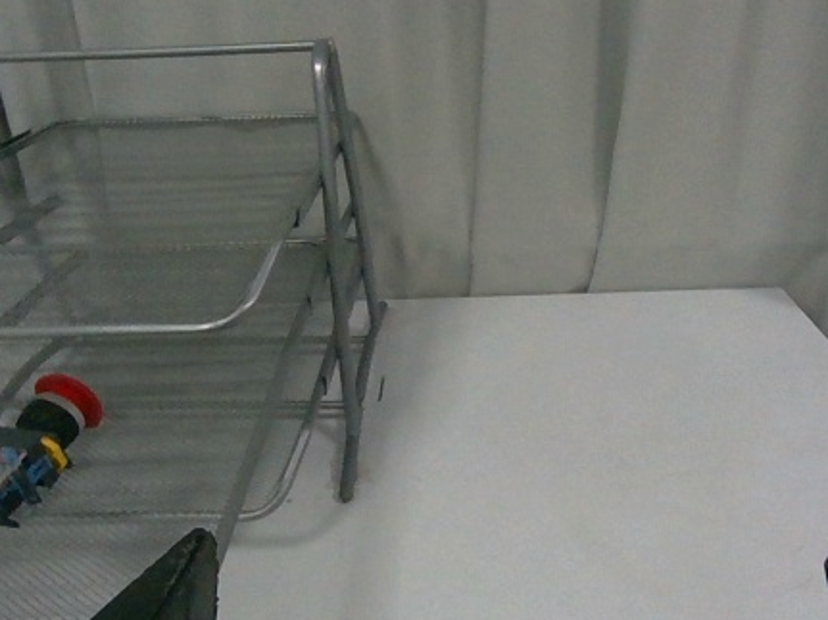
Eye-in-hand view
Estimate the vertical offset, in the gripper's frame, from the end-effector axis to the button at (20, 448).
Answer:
Down 8.0 inches.
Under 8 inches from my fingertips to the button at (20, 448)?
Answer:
No.
